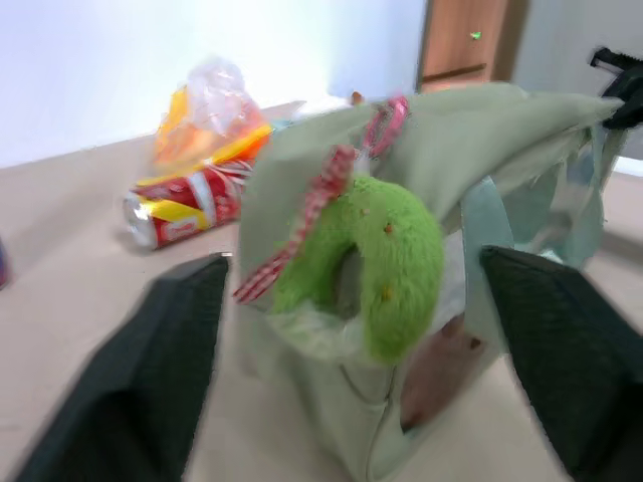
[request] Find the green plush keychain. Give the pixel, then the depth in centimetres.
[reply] 387,263, 9.4 centimetres
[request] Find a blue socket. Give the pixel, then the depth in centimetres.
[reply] Not in frame.
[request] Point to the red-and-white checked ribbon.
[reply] 306,215
